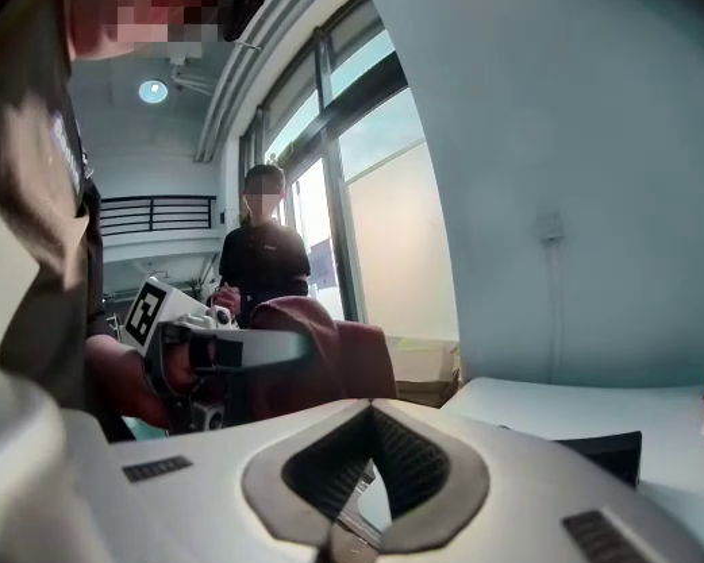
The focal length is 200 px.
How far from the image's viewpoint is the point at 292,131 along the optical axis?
2.21m

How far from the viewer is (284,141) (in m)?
2.35

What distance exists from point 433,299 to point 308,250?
1295 millimetres

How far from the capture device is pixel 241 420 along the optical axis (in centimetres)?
12.6

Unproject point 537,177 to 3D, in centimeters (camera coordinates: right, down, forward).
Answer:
(60.5, -36.4, 49.3)

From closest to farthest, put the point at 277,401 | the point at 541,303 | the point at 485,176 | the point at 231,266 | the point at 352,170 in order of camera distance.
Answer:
the point at 277,401 < the point at 541,303 < the point at 485,176 < the point at 231,266 < the point at 352,170

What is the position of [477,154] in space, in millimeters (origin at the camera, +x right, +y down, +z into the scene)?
(458, -486, 624)

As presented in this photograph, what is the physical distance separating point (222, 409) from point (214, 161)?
232.53 inches

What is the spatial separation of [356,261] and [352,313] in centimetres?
41.7

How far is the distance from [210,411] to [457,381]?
79.2 centimetres

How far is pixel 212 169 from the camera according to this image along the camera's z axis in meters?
4.07

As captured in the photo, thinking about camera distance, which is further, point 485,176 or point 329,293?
point 329,293

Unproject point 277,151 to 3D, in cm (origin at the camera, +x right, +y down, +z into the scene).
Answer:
(-90.3, -156.6, 221.1)

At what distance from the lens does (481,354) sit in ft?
2.20

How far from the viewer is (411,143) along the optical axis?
1.14 metres

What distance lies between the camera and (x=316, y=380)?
134 mm

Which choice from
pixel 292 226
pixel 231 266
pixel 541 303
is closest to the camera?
pixel 541 303

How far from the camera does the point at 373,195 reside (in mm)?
1391

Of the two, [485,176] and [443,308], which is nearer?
[485,176]

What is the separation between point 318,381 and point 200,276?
5627 mm

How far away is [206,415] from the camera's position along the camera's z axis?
0.12 meters

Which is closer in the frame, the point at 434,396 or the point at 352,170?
the point at 434,396

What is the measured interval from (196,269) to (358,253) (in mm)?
4680
